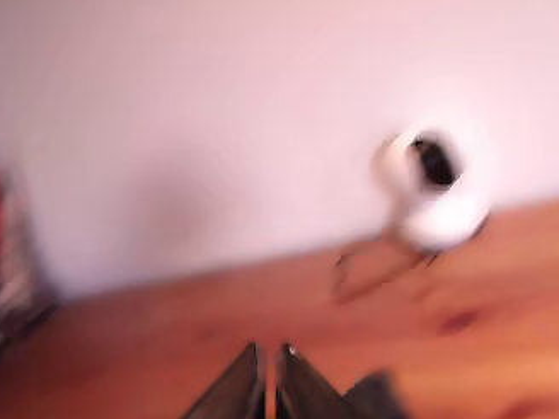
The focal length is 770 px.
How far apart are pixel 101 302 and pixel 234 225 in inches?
9.22

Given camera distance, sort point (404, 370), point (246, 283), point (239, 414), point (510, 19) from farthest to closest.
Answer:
point (246, 283) → point (510, 19) → point (404, 370) → point (239, 414)

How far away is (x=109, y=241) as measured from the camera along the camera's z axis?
1022 millimetres

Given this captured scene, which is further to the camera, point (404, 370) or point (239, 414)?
point (404, 370)

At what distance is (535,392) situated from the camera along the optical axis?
529mm

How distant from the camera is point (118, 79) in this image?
0.904 meters

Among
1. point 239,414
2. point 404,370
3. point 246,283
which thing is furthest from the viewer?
point 246,283

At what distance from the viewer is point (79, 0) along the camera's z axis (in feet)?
2.866

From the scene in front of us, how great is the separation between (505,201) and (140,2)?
453 millimetres

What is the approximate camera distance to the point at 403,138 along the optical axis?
81.7cm

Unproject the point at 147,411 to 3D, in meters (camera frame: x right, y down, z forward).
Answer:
(-0.120, 0.185, 0.706)

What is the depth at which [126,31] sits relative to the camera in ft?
2.868

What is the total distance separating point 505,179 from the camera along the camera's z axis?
82.8 centimetres

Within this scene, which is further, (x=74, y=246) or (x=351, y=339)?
(x=74, y=246)

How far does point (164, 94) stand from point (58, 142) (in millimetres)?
167

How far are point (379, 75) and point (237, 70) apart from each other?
15.8 cm

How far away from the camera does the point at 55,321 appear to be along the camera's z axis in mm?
1051

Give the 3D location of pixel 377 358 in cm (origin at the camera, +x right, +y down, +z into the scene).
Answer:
(8.1, 12.3, 64.4)

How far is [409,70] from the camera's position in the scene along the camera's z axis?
2.650 feet

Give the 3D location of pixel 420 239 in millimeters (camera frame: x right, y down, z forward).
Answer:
(146, 31, 812)

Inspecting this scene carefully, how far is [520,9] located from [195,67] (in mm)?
349

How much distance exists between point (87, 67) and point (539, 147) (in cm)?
51.3

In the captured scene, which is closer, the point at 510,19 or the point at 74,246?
the point at 510,19
